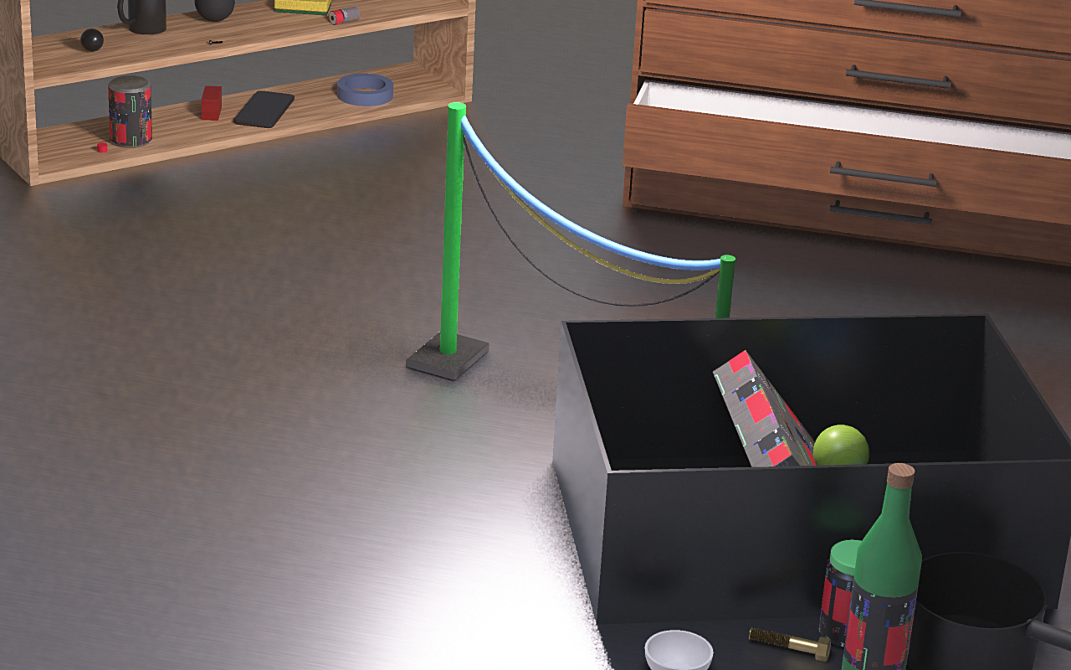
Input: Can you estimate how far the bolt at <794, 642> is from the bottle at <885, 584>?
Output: 19 cm
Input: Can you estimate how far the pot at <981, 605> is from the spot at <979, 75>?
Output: 114 cm
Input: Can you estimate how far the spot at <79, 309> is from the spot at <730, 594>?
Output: 122 cm
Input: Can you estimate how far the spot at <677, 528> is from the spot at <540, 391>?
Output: 62 cm
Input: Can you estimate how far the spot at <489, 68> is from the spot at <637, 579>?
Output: 190 cm
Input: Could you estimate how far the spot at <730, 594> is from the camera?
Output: 294 cm
